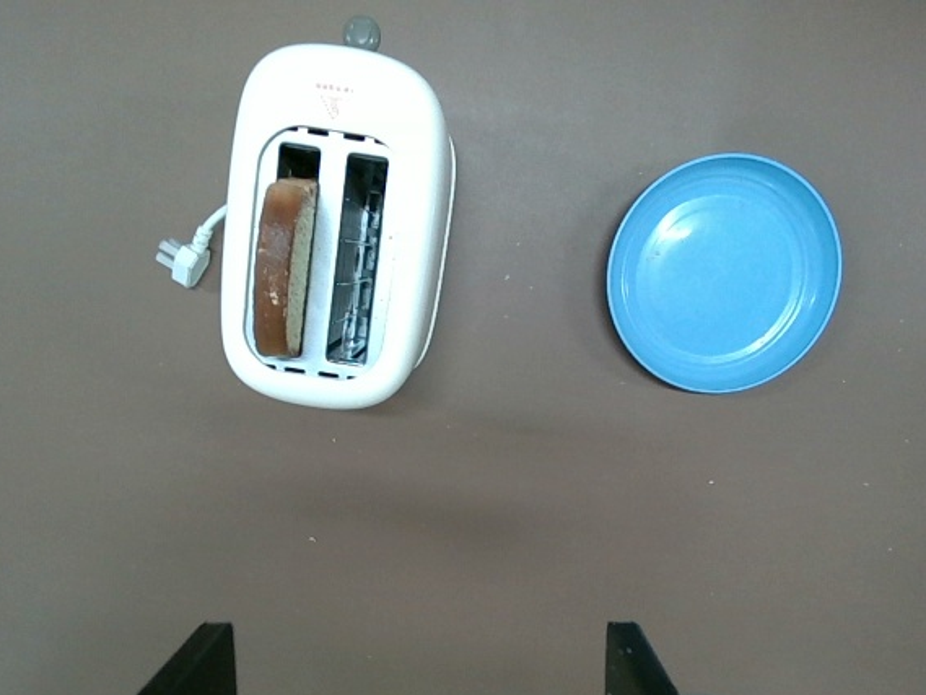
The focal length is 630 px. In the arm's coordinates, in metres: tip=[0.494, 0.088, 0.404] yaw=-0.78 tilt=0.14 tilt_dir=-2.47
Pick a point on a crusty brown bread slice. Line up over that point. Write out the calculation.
Crusty brown bread slice: at (288, 210)
Spot straight below the gripper: (458, 361)
Offset right in the image: about -0.084 m
Offset up in the image: about 0.121 m
Image right, in the arm's axes = (cos(yaw), sin(yaw)) = (cos(-0.78), sin(-0.78)) = (0.711, -0.703)
Image up, in the arm's axes = (-sin(yaw), cos(yaw)) = (0.703, 0.711)
Move = offset right * image right + offset up * image up = -0.084 * (0.711, -0.703) + 0.121 * (0.703, 0.711) = (0.025, 0.145) m
Goal = tip + move = (0.494, 0.088) + (0.025, 0.145) = (0.519, 0.233) m
Distance to move = sqrt(0.025^2 + 0.145^2) = 0.147 m
Lined up before the move (within 0.02 m)? 0.147 >= 0.02, so no
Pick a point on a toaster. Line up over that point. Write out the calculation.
Toaster: at (344, 118)
Spot straight below the gripper: (458, 361)
Offset right in the image: about -0.061 m
Offset up in the image: about 0.176 m
Image right, in the arm's axes = (cos(yaw), sin(yaw)) = (cos(-0.78), sin(-0.78)) = (0.711, -0.703)
Image up, in the arm's axes = (-sin(yaw), cos(yaw)) = (0.703, 0.711)
Move = offset right * image right + offset up * image up = -0.061 * (0.711, -0.703) + 0.176 * (0.703, 0.711) = (0.080, 0.168) m
Goal = tip + move = (0.494, 0.088) + (0.080, 0.168) = (0.574, 0.256) m
Distance to move = sqrt(0.080^2 + 0.168^2) = 0.186 m
Lined up before the move (within 0.02 m)? 0.186 >= 0.02, so no
